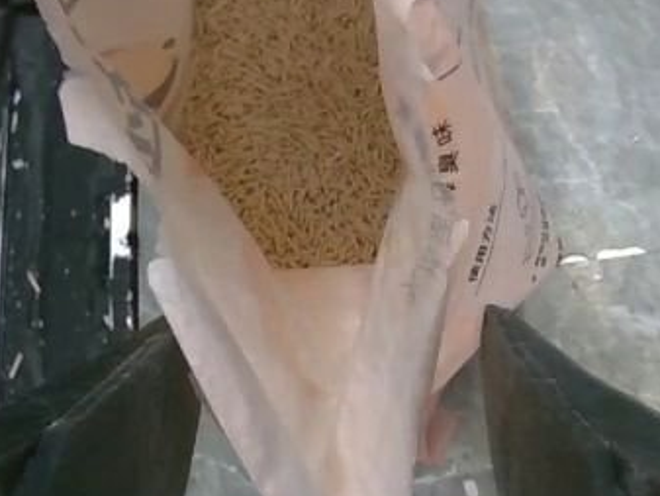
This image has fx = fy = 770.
Comparing point <533, 42> with point <586, 398>, the object at greater depth is point <533, 42>.
The camera sees point <578, 291> at a depth of 30.3 centimetres.
From the lens, point <120, 391> is about 10.3 centimetres away.
Checking point <492, 489> against point <192, 347>, the one with less depth is point <192, 347>.
Looking through the camera, point <20, 99> is about 37.4 centimetres away.
Point <192, 347> and point <533, 42> sit about 25.4 centimetres from each other.
